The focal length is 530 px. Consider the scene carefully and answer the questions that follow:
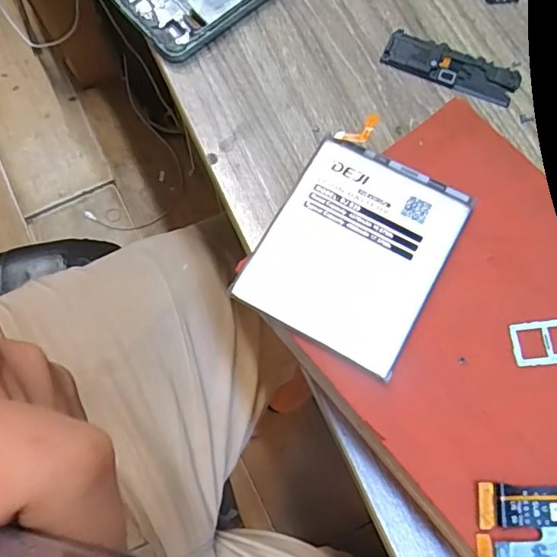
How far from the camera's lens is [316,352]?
18.1cm

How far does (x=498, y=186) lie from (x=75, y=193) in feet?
3.223

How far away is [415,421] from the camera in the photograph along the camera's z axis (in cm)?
17.4

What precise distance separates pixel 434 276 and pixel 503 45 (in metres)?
0.152

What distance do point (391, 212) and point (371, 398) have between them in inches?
2.61

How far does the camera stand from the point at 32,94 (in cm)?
111.6

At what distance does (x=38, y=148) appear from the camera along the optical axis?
1094 millimetres

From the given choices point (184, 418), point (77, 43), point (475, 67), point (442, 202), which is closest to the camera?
point (442, 202)

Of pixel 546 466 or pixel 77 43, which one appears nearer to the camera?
pixel 546 466

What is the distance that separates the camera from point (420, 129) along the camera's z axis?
0.207 meters

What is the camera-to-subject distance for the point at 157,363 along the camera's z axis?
400mm

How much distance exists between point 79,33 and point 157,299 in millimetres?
777

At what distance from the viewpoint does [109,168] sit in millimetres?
1057

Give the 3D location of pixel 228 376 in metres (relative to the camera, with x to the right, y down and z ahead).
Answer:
(-0.039, 0.077, 0.418)

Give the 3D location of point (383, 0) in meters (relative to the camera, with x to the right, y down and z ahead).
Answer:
(0.054, -0.143, 0.273)

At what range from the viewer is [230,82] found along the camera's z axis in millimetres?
260

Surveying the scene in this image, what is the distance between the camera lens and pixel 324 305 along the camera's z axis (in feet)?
0.603

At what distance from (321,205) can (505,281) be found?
7.2 cm

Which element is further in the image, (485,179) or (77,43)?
(77,43)

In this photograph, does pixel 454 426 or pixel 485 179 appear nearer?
pixel 454 426

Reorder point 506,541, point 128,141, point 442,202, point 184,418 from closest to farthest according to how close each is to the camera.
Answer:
1. point 506,541
2. point 442,202
3. point 184,418
4. point 128,141

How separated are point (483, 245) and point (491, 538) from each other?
0.098m

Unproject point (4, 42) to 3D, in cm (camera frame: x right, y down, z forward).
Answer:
(-57.1, -49.2, 110.4)
